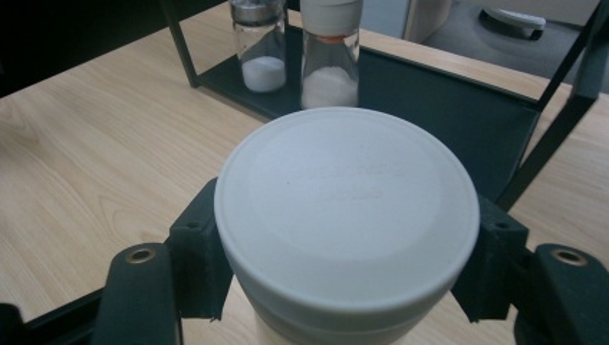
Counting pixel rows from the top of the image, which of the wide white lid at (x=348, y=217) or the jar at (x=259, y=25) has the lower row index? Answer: The jar.
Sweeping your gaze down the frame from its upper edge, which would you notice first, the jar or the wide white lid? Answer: The jar.
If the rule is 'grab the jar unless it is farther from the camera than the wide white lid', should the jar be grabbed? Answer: No.
